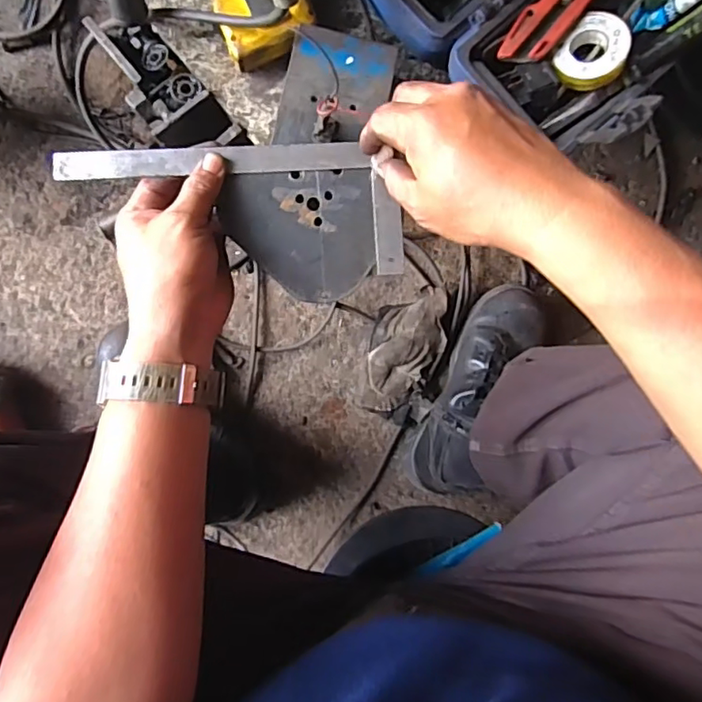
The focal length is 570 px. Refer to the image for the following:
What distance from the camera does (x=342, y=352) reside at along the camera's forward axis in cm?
77.8

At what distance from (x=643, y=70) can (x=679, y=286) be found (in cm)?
23.0

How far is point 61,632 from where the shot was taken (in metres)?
0.300

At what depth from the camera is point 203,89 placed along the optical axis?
443 mm

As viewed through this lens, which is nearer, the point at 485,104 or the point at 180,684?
the point at 485,104

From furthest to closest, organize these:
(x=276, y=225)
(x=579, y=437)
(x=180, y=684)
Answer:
1. (x=579, y=437)
2. (x=276, y=225)
3. (x=180, y=684)

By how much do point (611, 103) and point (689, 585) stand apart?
33.4 cm

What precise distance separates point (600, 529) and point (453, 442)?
23.0 cm

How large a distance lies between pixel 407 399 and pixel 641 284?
507mm

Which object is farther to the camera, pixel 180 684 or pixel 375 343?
pixel 375 343

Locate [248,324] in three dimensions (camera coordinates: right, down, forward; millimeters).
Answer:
(-138, -40, 762)

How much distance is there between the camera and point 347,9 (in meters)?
0.447

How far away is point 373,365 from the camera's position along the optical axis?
0.760 metres

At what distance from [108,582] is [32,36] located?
2.344ft

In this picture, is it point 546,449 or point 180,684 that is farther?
point 546,449

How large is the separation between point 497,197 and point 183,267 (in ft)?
0.644

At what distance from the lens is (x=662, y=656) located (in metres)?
0.400

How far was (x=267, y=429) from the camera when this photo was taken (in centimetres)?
77.3

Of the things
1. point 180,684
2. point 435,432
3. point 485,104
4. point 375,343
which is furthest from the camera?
point 375,343

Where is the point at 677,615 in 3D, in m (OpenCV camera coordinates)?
(0.210, 0.166, 0.397)

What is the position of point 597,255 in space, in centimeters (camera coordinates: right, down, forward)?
(11.9, -4.8, 27.0)

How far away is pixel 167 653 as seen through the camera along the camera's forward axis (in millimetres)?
316

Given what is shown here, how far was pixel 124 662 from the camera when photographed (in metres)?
0.301
